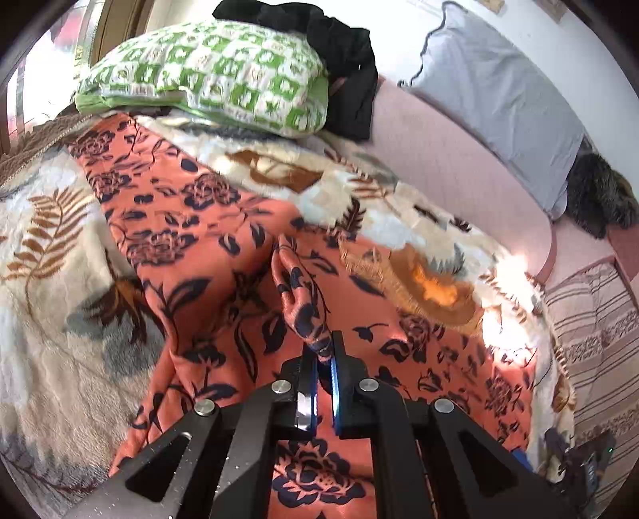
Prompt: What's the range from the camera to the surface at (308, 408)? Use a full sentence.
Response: By my estimate, the surface at (308, 408) is 7.0 centimetres from the camera.

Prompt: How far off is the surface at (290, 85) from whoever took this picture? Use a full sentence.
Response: Relative to the camera, the surface at (290, 85) sits at a depth of 27.6 centimetres.

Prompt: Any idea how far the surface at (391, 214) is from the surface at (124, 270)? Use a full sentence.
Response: Measured point to point, the surface at (391, 214) and the surface at (124, 270) are 35.9 centimetres apart.

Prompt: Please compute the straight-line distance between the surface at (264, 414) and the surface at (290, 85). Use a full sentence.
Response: The estimated distance from the surface at (290, 85) to the surface at (264, 414) is 38.2 centimetres.

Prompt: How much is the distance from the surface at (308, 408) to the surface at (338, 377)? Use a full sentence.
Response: The actual distance between the surface at (308, 408) and the surface at (338, 377) is close to 1.7 centimetres.

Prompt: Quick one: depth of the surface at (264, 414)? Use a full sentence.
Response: The distance from the camera to the surface at (264, 414) is 6.3 centimetres.

